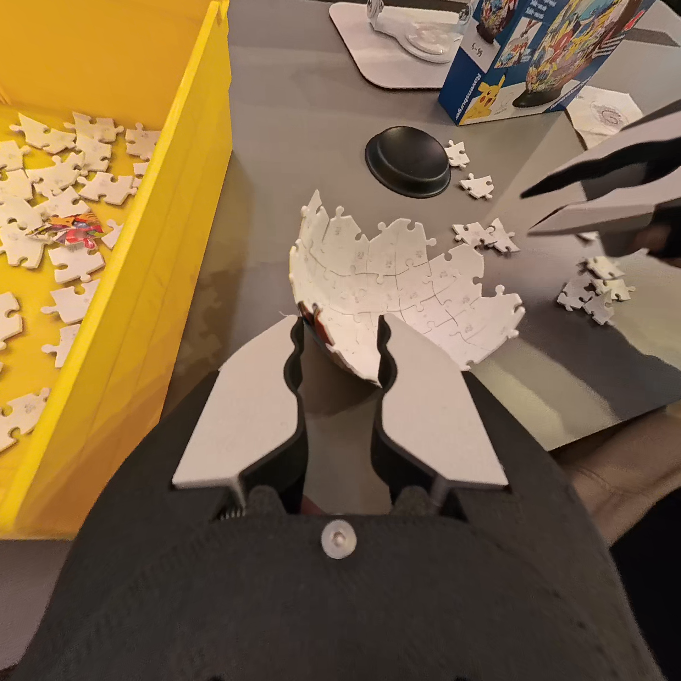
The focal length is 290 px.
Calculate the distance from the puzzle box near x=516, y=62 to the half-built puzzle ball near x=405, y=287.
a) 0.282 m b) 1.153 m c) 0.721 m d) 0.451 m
a) 0.282 m
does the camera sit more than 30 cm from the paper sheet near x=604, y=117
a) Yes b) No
a) Yes
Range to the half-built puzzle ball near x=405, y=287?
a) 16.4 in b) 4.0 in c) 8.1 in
c) 8.1 in
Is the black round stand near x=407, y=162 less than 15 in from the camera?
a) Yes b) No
a) Yes
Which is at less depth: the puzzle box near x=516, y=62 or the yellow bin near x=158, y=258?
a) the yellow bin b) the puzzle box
a) the yellow bin
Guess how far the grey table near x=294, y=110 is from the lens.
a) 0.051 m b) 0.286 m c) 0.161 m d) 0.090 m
b) 0.286 m
